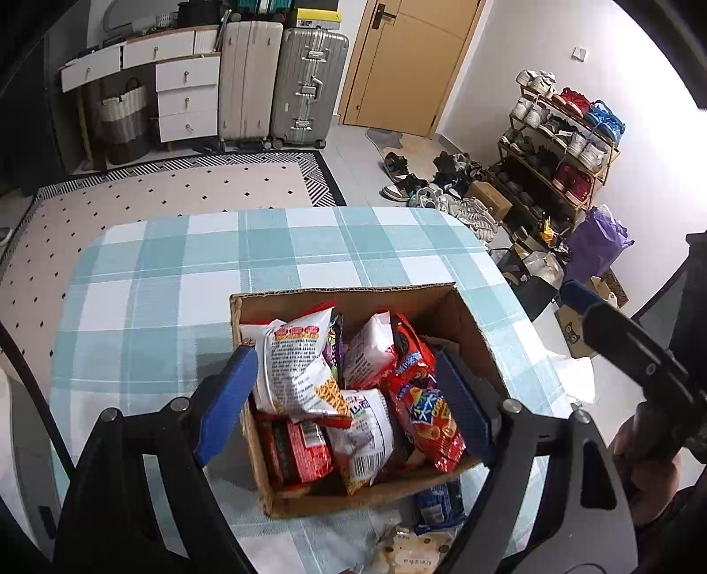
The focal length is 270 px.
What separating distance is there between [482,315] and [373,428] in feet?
1.049

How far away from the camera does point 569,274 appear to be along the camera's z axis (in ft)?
4.060

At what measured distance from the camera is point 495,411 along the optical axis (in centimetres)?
7.8

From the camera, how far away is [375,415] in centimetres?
22.1

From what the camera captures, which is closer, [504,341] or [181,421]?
[181,421]

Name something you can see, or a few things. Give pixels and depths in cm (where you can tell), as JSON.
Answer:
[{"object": "pale packet", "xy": [409, 554]}, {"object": "cardboard box", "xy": [435, 300], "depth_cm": 29.3}, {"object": "blue packet", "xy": [440, 504]}]

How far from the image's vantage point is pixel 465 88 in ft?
7.325

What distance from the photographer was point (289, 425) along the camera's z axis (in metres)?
0.212

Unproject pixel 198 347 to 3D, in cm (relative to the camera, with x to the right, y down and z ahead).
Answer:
(-18.0, 8.5, 28.9)

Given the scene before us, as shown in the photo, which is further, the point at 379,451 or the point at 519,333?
the point at 519,333

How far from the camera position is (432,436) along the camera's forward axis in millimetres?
198

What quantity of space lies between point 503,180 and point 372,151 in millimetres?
1072

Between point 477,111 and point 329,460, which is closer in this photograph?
point 329,460

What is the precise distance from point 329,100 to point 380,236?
1.564m

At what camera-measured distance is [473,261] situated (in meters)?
0.526

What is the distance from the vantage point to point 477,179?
194.0 cm

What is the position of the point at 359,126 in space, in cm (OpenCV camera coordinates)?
(13.0, -152.1, 243.2)

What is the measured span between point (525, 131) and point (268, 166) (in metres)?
1.906
